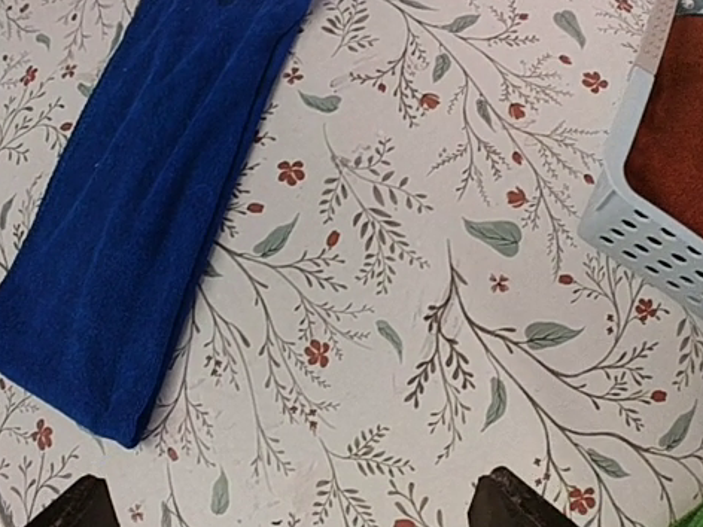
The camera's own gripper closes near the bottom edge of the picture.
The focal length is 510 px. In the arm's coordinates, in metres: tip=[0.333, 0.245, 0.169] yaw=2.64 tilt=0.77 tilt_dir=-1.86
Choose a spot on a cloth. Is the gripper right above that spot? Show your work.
Cloth: at (687, 146)
Going straight down, the gripper lands at: (358, 438)
Error right in the picture ~ 0.177 m
Error up in the picture ~ 0.118 m
Picture right, in the arm's axes = (cos(yaw), sin(yaw)) = (cos(2.64), sin(2.64)) = (-0.877, 0.481)
Picture up, in the arm's axes = (-sin(yaw), cos(yaw)) = (-0.481, -0.877)
Move = error right * picture right + error up * picture up = 0.177 * (-0.877, 0.481) + 0.118 * (-0.481, -0.877) = (-0.212, -0.018) m
New position = tip + move = (0.333, 0.245) + (-0.212, -0.018) = (0.121, 0.227) m
Distance to move = sqrt((-0.212)**2 + (-0.018)**2) = 0.213 m
Lined up (within 0.02 m)? 0.213 >= 0.02, so no
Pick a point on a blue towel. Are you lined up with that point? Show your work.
Blue towel: at (81, 325)
Going straight down, the gripper lands at: (358, 438)
Error right in the picture ~ -0.156 m
Error up in the picture ~ 0.063 m
Picture right, in the arm's axes = (cos(yaw), sin(yaw)) = (cos(2.64), sin(2.64)) = (-0.877, 0.481)
Picture up, in the arm's axes = (-sin(yaw), cos(yaw)) = (-0.481, -0.877)
Move = error right * picture right + error up * picture up = -0.156 * (-0.877, 0.481) + 0.063 * (-0.481, -0.877) = (0.107, -0.130) m
New position = tip + move = (0.333, 0.245) + (0.107, -0.130) = (0.440, 0.115) m
Distance to move = sqrt(0.107**2 + (-0.130)**2) = 0.168 m
Lined up (within 0.02 m)? 0.168 >= 0.02, so no
